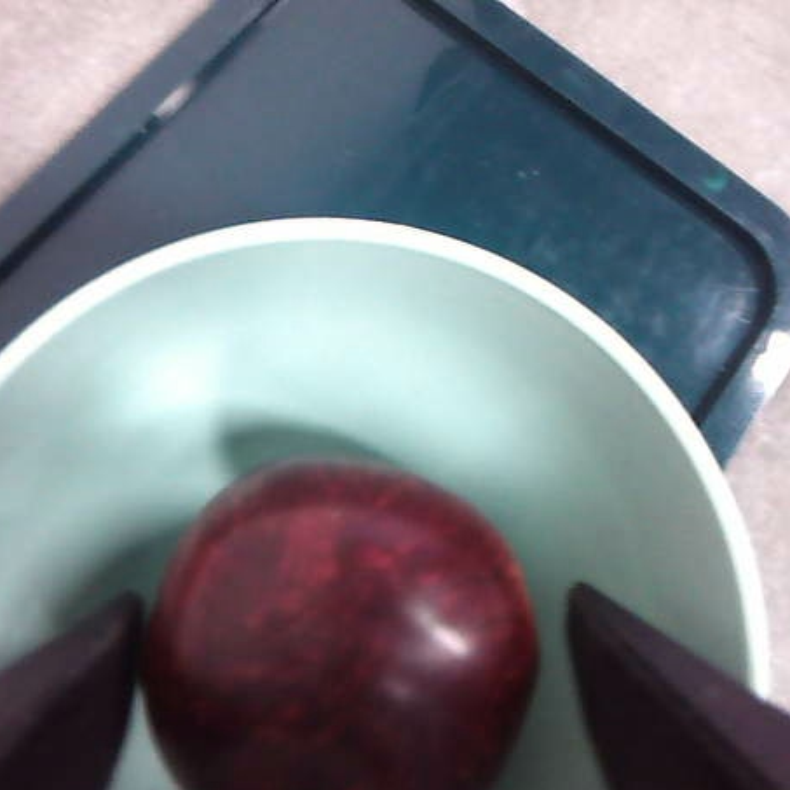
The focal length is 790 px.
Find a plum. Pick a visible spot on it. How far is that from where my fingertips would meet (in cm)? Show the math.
Where the fingertips would meet: at (365, 610), depth ~ 12.3 cm
Plum: at (342, 649), depth ~ 10.0 cm
Forward = object depth - fingertip depth = 10.0 - 12.3 = -2.3 cm
Right of the fingertips ~ -0.3 cm
Down from the fingertips ~ -0.1 cm
Distance = sqrt(forward**2 + right**2 + down**2) = sqrt((-2.3)**2 + (-0.3)**2 + (-0.1)**2) = 2.3 cm
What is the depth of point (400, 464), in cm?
16.5
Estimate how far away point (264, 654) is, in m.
0.100
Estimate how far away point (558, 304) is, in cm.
12.7
